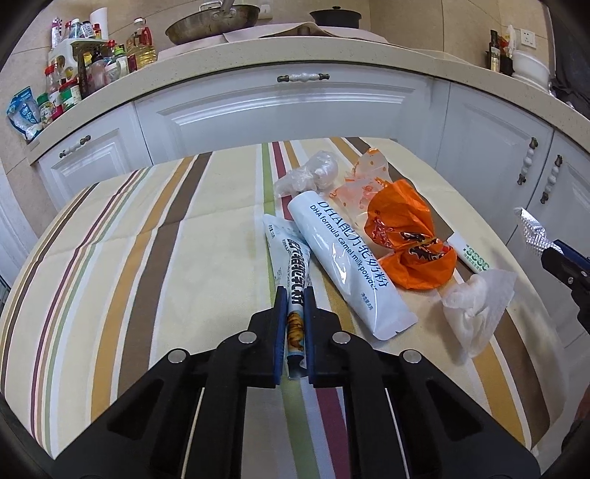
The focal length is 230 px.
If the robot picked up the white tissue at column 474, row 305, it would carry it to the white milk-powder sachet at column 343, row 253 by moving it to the left in the frame.
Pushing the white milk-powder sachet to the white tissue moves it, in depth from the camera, closer
